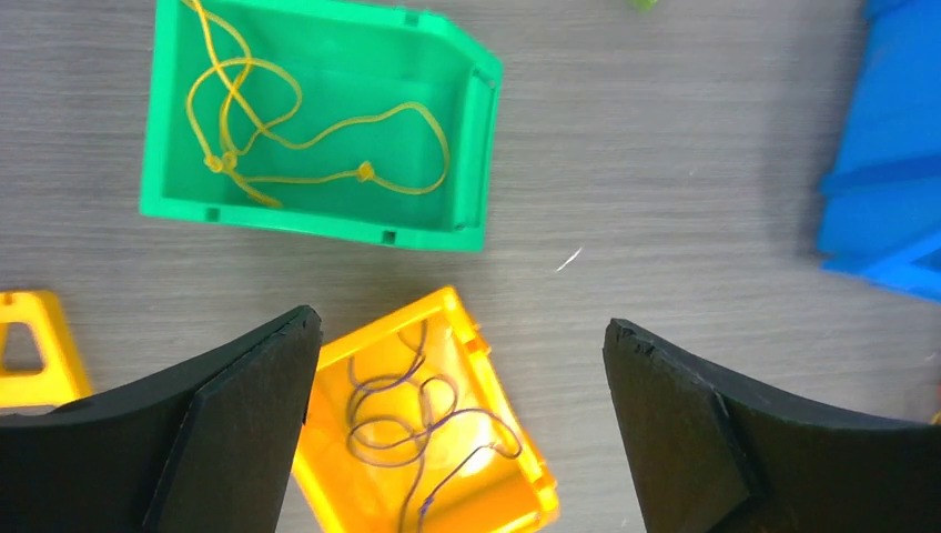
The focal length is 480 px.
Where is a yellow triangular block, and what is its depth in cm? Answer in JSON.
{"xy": [53, 385], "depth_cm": 29.5}
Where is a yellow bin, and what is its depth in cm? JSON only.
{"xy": [420, 460], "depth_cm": 33.6}
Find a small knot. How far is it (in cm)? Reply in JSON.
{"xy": [364, 172], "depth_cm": 31.0}
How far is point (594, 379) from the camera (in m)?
0.351
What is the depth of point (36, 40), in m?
0.298
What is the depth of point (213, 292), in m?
0.317
